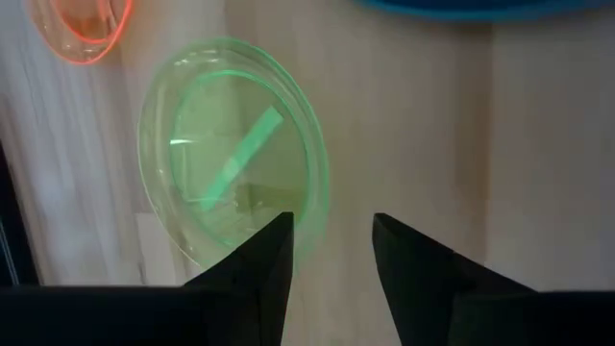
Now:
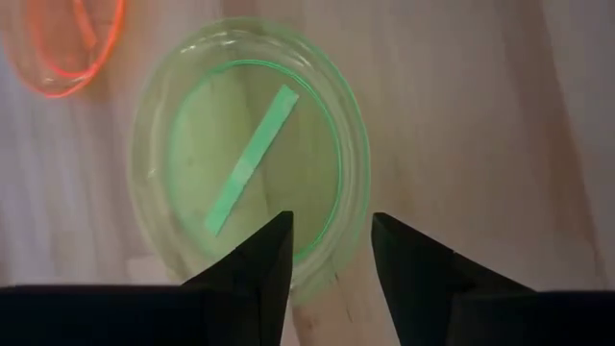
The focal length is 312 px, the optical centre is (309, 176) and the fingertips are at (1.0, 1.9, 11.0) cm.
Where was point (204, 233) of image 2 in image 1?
[198, 208]
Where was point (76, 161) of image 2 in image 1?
[93, 122]
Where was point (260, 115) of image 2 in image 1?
[249, 126]
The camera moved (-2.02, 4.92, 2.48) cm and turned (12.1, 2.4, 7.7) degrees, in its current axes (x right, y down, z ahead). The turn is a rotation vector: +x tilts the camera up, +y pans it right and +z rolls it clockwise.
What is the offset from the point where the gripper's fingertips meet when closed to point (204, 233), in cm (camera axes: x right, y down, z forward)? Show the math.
Same point in image 1: (198, 208)
Lens distortion: small
With the camera's turn undone = (198, 208) rotated by (-12.1, -2.4, -7.7) degrees = (187, 295)
Shift in y = 295 − 233 = 62 px
Pixels from centre = 295 − 176 = 119 px
Depth = (focal length × move down − pixels from centre × move ahead) / shift = (312 × 4.92 − 119 × 2.48) / 62 = (1535.04 − 295.12) / 62 = 1239.92 / 62 = 20.0 cm
Right of the camera = (x − centre x) × depth / focal length = (204 − 309) × 20.0 / 312 = -6.7 cm
Down from the camera = (y − centre y) × depth / focal length = (233 − 176) × 20.0 / 312 = 3.7 cm
Offset = (right, down, depth) − fingertips = (-6.7, 3.7, 20.0) − (1.0, 1.9, 11.0) = (-7.7, 1.8, 9.0) cm
Is that point where the fingertips would close? no
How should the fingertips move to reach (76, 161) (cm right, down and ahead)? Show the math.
Same point in image 1: (93, 122)
Lens distortion: small
With the camera's turn undone = (93, 122) rotated by (-12.1, -2.4, -7.7) degrees = (73, 219)
Shift in y = 219 − 161 = 58 px
Pixels from centre = 219 − 176 = 43 px
Depth = (focal length × move down − pixels from centre × move ahead) / shift = (312 × 4.92 − 43 × 2.48) / 58 = (1535.04 − 106.64) / 58 = 1428.4 / 58 = 24.6 cm
Right of the camera ≈ -18.6 cm
Down from the camera ≈ -1.1 cm
Offset = (right, down, depth) − fingertips = (-18.6, -1.1, 24.6) − (1.0, 1.9, 11.0) = (-19.6, -3.0, 13.6) cm
Is that point where the fingertips would close? no
